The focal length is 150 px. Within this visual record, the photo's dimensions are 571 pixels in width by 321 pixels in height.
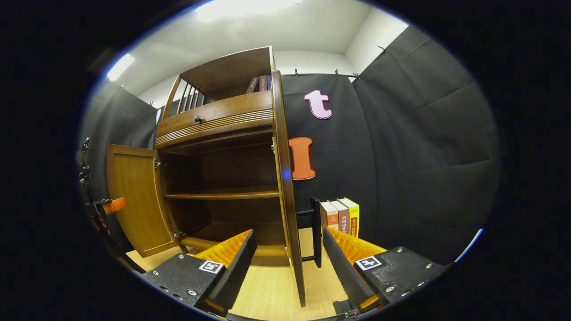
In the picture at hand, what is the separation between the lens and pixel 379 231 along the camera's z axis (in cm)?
81.0

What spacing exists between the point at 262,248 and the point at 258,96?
62.5 cm

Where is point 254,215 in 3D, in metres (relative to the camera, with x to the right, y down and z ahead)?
(-0.179, 0.330, 0.748)

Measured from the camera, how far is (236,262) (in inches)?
3.13

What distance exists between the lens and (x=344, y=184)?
947 millimetres

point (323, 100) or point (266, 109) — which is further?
point (323, 100)

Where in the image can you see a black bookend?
(316, 232)

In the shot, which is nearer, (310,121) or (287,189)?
(287,189)

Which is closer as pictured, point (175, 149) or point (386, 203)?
point (175, 149)

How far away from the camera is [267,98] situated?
0.437 meters

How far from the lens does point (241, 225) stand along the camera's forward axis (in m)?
0.723

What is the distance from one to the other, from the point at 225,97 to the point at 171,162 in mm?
657

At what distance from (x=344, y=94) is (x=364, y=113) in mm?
253

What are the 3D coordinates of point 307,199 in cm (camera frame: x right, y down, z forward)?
(14.4, 28.2, 96.1)

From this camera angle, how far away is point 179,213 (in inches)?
20.36

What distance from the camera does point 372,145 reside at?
958mm

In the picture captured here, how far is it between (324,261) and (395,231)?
0.637 metres

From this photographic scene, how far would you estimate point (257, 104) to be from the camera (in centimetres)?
43.7
